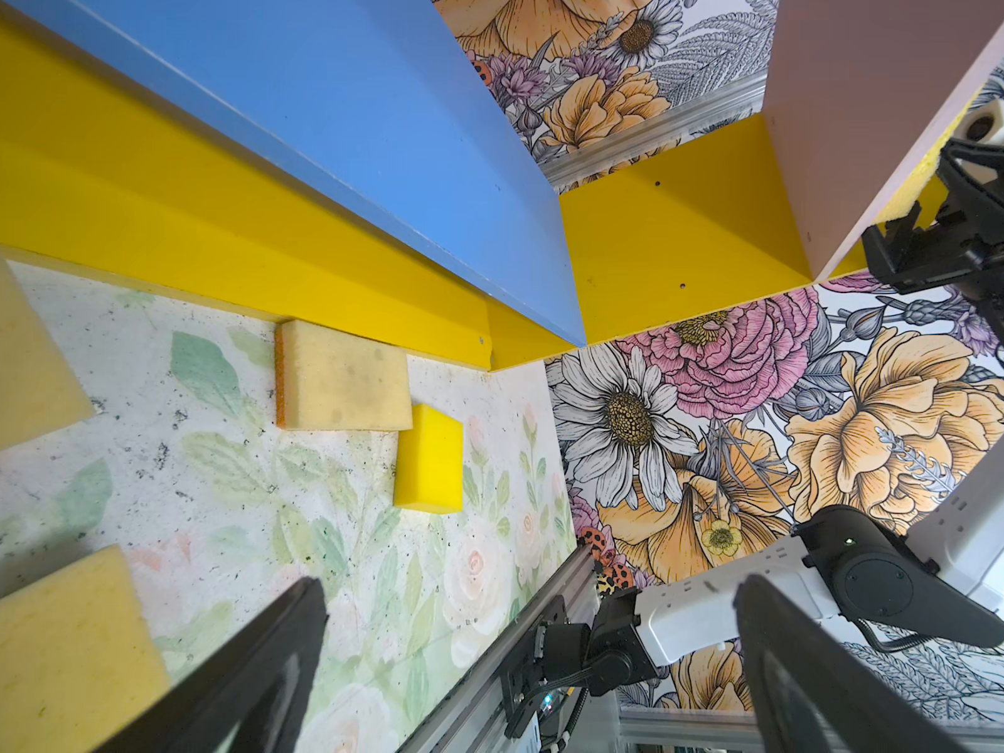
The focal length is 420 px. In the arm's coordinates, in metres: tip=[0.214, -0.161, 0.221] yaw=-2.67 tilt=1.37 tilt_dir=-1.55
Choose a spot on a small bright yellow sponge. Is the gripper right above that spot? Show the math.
Small bright yellow sponge: at (428, 490)
Going straight down, the gripper lands at: (63, 643)
Offset right in the image ≈ 0.197 m
Offset up in the image ≈ 0.118 m
Image right, in the arm's axes = (cos(yaw), sin(yaw)) = (cos(-2.67), sin(-2.67)) = (-0.891, -0.454)
Image up, in the arm's axes = (-sin(yaw), cos(yaw)) = (0.454, -0.891)
Move = offset right × image right + offset up × image up = 0.197 × (-0.891, -0.454) + 0.118 × (0.454, -0.891) = (-0.122, -0.195) m
Goal = tip + move = (0.214, -0.161) + (-0.122, -0.195) = (0.092, -0.356) m
Distance to move = √((-0.122)² + (-0.195)²) = 0.230 m
Lined up (within 0.02 m)? 0.230 ≥ 0.02, so no
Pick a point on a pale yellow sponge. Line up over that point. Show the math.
Pale yellow sponge: at (341, 374)
Going straight down, the gripper lands at: (63, 643)
Offset right in the image ≈ 0.082 m
Offset up in the image ≈ 0.163 m
Image right, in the arm's axes = (cos(yaw), sin(yaw)) = (cos(-2.67), sin(-2.67)) = (-0.891, -0.454)
Image up, in the arm's axes = (-sin(yaw), cos(yaw)) = (0.454, -0.891)
Move = offset right × image right + offset up × image up = 0.082 × (-0.891, -0.454) + 0.163 × (0.454, -0.891) = (0.001, -0.182) m
Goal = tip + move = (0.214, -0.161) + (0.001, -0.182) = (0.215, -0.343) m
Distance to move = √(0.001² + (-0.182)²) = 0.182 m
Lined up before the move (within 0.02 m)? 0.182 ≥ 0.02, so no
